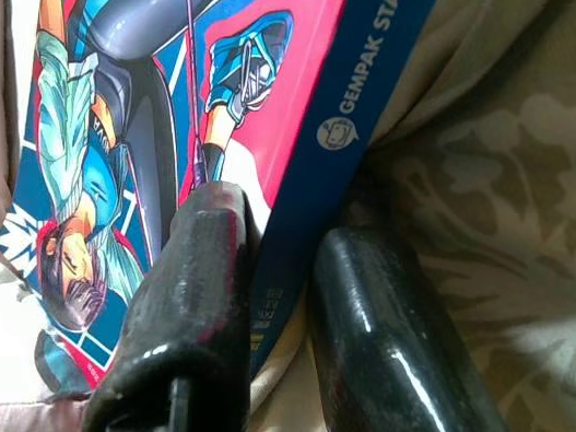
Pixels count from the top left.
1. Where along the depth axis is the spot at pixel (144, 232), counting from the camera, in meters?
0.149 meters
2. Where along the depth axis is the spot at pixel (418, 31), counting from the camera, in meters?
0.061 meters
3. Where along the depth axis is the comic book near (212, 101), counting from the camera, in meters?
0.111 meters
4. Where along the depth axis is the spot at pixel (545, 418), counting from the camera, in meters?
0.079 meters
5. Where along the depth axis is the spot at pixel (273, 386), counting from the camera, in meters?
0.104 meters
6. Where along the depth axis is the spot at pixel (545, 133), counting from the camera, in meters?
0.072 meters
